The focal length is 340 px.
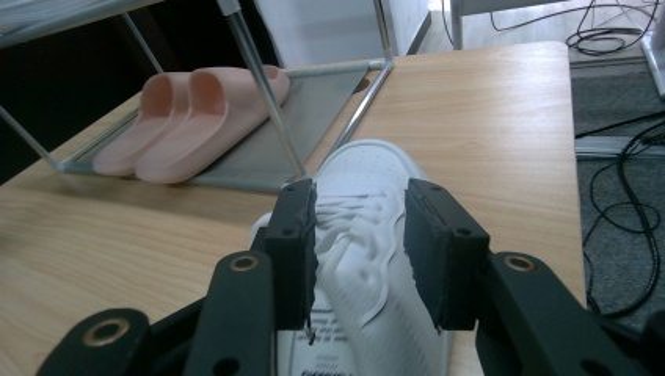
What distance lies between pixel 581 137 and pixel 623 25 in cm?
87.0

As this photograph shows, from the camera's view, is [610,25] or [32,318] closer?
[32,318]

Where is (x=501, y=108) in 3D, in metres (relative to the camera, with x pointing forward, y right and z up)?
(0.336, 0.168, 0.078)

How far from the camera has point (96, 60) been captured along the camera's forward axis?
4.244ft

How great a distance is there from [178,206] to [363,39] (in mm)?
1603

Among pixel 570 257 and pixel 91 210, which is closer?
pixel 570 257

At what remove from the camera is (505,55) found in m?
0.409

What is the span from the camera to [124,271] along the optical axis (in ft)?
1.043

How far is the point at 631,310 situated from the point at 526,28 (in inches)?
61.38

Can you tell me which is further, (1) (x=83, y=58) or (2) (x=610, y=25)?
(2) (x=610, y=25)

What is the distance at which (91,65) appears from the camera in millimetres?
1279

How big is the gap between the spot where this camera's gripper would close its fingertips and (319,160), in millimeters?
251

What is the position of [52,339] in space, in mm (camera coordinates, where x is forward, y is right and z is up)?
(281, -231, -126)

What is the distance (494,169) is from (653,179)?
99.7 centimetres

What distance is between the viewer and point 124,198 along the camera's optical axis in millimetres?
419

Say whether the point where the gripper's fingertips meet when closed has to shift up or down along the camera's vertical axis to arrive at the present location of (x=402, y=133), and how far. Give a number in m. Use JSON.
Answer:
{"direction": "up", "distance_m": 0.062}

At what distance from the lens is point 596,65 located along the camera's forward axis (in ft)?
4.535

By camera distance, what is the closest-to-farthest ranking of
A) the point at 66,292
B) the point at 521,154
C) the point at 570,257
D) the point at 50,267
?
the point at 570,257
the point at 521,154
the point at 66,292
the point at 50,267

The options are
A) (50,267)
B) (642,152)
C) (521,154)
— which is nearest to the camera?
(521,154)

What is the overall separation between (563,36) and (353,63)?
163.7 centimetres

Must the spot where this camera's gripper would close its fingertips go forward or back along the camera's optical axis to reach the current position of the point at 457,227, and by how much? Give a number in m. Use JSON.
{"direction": "back", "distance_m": 0.037}

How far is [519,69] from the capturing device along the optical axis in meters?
0.378

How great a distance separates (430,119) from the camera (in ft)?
1.168

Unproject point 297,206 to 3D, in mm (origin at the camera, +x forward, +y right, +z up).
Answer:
(89, -9, -5)

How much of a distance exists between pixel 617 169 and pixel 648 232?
0.231 m

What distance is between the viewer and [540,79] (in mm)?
353

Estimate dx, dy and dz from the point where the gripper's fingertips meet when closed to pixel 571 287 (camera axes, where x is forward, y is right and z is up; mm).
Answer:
(84, 131, -52)
